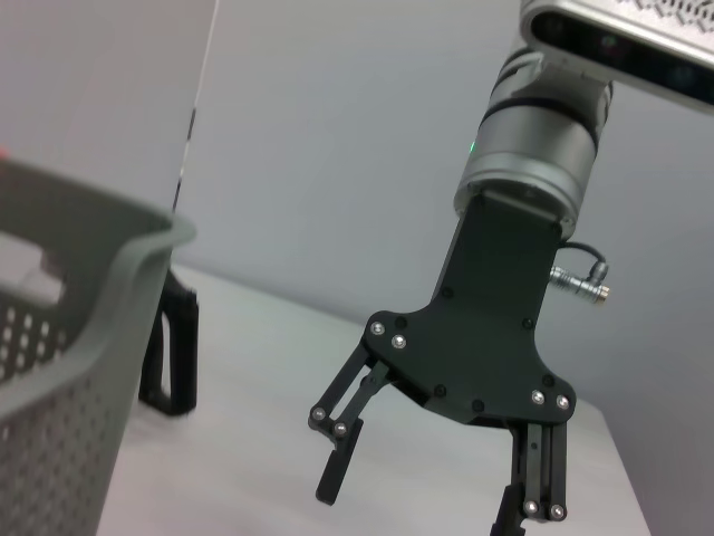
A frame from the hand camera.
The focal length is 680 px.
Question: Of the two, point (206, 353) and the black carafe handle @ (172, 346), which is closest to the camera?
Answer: the black carafe handle @ (172, 346)

